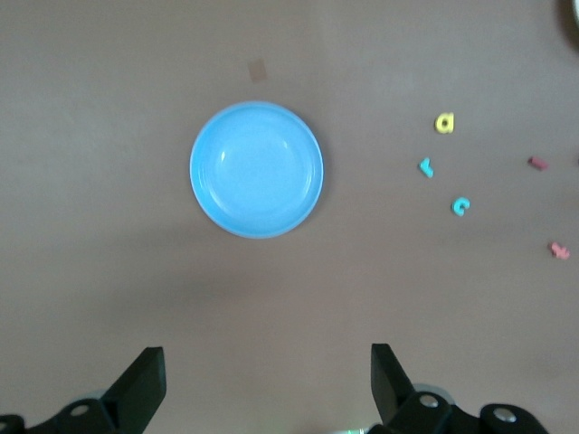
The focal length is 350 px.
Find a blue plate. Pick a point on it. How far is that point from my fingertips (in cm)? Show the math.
Where the fingertips would meet: pixel (270, 353), depth ≈ 16.4 cm
Blue plate: pixel (256, 155), depth ≈ 53.3 cm
Forward = object depth - fingertip depth = 53.3 - 16.4 = 36.9 cm
Right of the fingertips ≈ -4.4 cm
Down from the fingertips ≈ -16.1 cm
Distance = √(forward² + right² + down²) = √(36.9² + (-4.4)² + (-16.1)²) = 40.5 cm
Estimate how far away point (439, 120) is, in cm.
52.2
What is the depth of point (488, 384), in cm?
61.6
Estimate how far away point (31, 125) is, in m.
0.533
